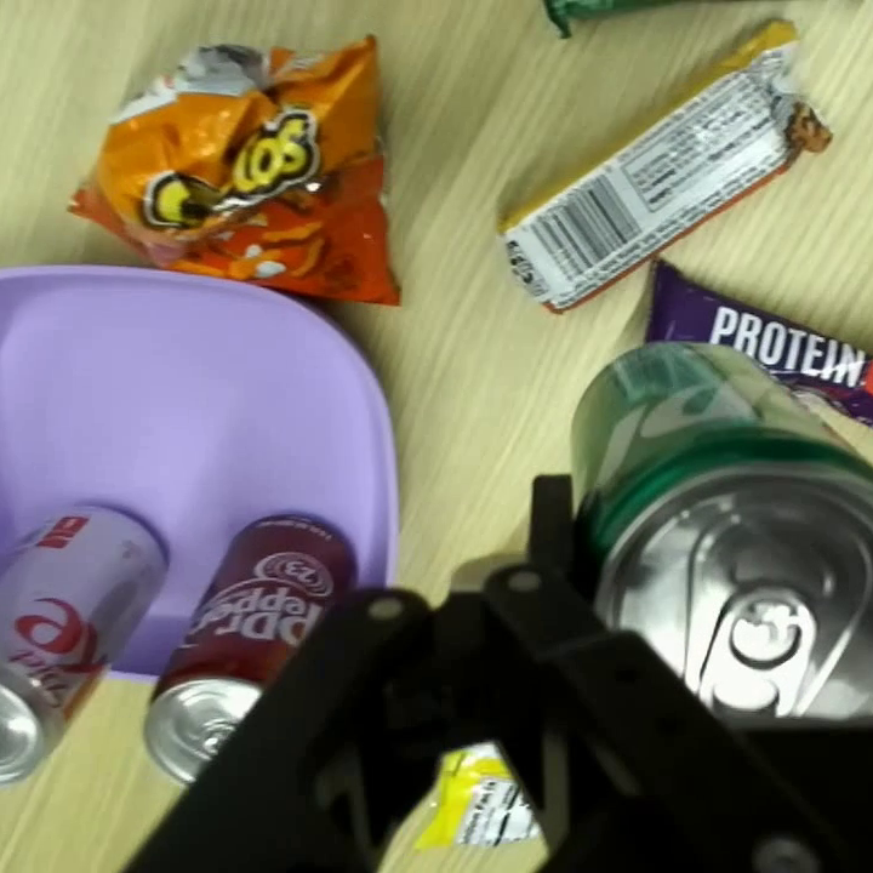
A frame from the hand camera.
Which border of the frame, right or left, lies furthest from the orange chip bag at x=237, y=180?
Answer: right
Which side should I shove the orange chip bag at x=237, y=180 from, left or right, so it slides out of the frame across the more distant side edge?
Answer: left
